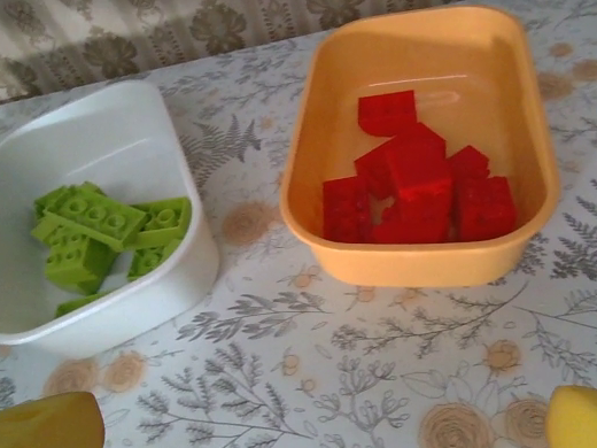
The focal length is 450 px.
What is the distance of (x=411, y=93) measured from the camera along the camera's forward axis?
37.3cm

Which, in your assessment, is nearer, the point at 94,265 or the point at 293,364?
the point at 293,364

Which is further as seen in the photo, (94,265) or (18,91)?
(18,91)

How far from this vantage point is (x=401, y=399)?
25.4 centimetres

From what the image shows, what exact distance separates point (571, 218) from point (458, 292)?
96 millimetres

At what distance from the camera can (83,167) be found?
18.06 inches

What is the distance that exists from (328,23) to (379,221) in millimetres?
314

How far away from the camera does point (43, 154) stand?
1.431 feet

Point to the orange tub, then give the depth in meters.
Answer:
[431,54], 0.399 meters

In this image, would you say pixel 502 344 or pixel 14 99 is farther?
pixel 14 99

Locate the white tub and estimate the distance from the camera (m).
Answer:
(122,140), 0.459 m

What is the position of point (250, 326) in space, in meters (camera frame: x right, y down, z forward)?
(-0.033, 0.071, 0.309)

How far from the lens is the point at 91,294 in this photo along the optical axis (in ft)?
1.165

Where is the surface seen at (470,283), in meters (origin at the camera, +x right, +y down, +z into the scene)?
(0.107, 0.037, 0.274)

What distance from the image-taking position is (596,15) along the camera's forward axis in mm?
424

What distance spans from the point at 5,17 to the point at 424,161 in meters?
0.527

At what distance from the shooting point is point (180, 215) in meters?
0.354

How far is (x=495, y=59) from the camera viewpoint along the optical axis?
371 millimetres

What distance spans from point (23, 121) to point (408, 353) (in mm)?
540
